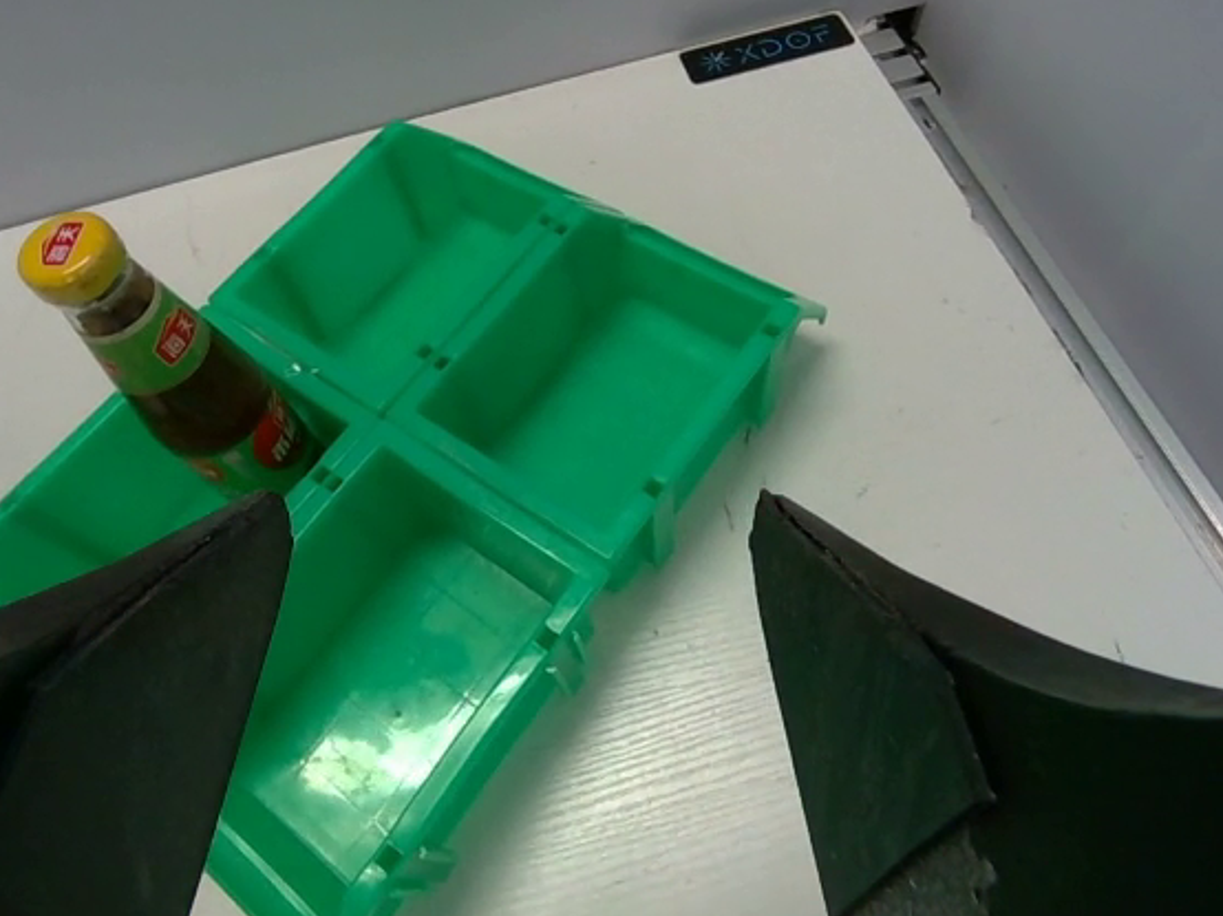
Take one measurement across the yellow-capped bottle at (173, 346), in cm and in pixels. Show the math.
Real size ~ 4.1 cm
Opposite edges: (126, 394), (203, 317)
Size in the image = sqrt((203 - 126)**2 + (394 - 317)**2) = 109 px
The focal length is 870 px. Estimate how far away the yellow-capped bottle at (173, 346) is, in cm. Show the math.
Depth = focal length * real size / size in the image = 870 * 4.1 / 109 = 32.7 cm
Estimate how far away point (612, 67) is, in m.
0.58
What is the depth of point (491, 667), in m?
0.39
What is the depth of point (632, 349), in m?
0.47
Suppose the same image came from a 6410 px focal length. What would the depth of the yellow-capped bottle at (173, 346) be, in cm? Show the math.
Depth = focal length * real size / size in the image = 6410 * 4.1 / 109 = 241.1 cm
